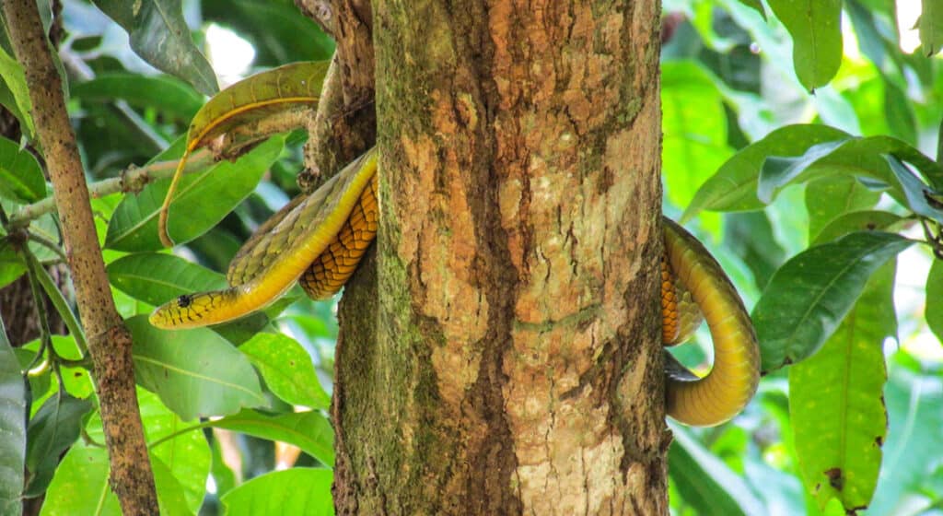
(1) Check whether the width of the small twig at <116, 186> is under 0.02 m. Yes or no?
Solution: yes
